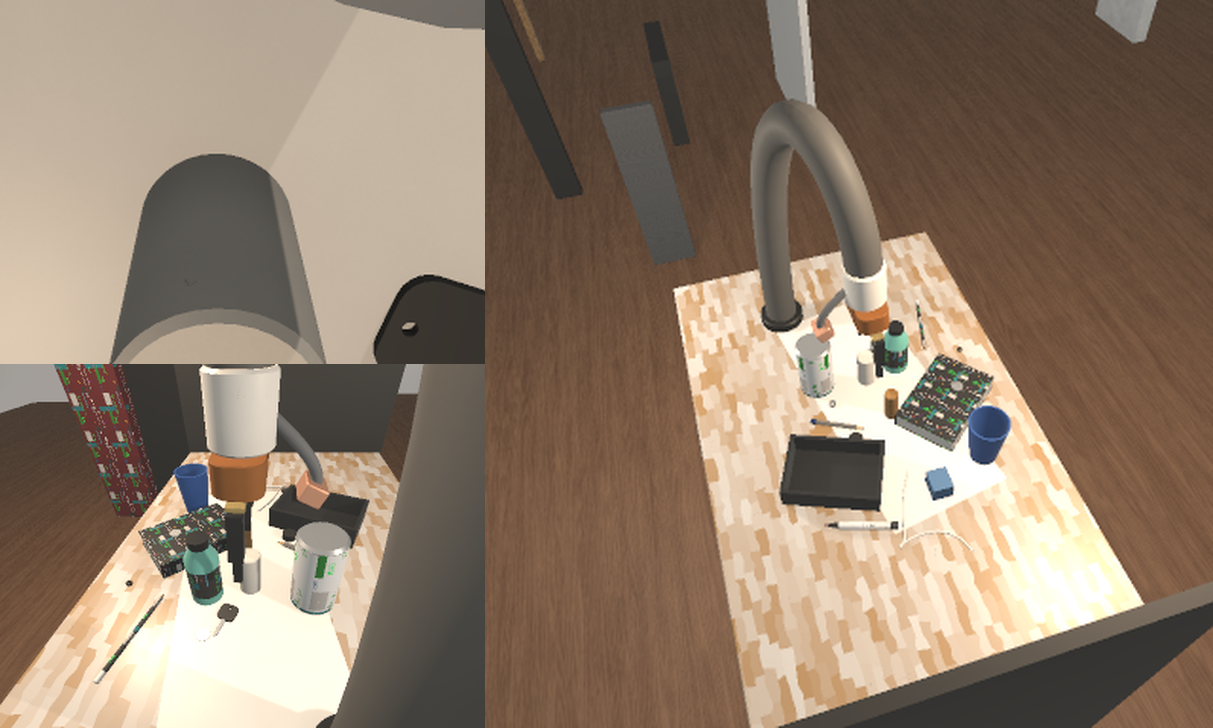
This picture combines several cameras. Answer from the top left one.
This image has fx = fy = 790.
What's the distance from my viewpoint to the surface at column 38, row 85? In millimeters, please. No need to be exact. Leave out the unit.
165

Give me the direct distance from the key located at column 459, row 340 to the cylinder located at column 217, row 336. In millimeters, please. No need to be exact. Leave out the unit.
97

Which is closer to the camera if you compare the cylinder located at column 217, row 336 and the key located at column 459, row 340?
cylinder

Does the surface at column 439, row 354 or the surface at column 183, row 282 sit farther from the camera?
surface at column 439, row 354

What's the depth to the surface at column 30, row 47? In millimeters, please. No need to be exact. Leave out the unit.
162

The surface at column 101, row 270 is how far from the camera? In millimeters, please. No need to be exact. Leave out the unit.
180

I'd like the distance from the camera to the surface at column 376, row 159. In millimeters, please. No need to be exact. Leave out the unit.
173

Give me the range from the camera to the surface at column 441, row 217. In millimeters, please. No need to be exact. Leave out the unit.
179

